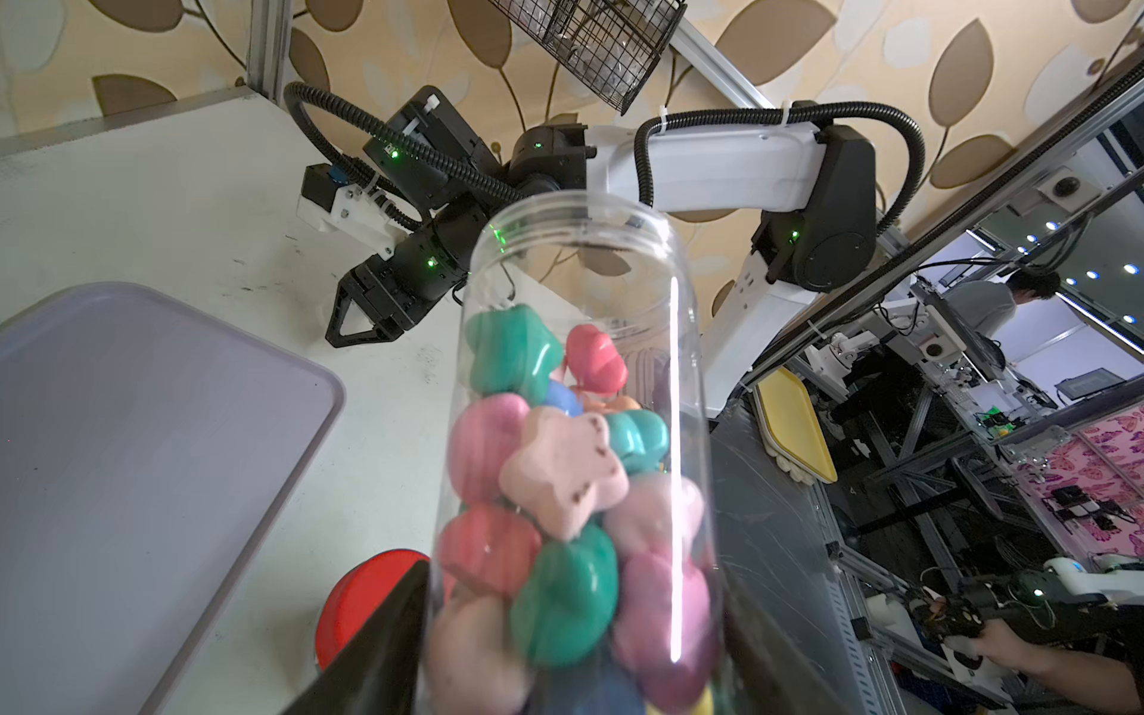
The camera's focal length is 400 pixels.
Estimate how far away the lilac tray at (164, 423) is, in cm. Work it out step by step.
Real size ≈ 29.4 cm
Opposite edges: (172, 299), (172, 686)
Size in the image = 686 − 299 = 387 px
Depth = focal length × real size / size in the image = 400 × 29.4 / 387 = 30.4 cm
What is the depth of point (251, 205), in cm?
48.5
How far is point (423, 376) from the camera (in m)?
0.484
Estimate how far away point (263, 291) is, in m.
0.430
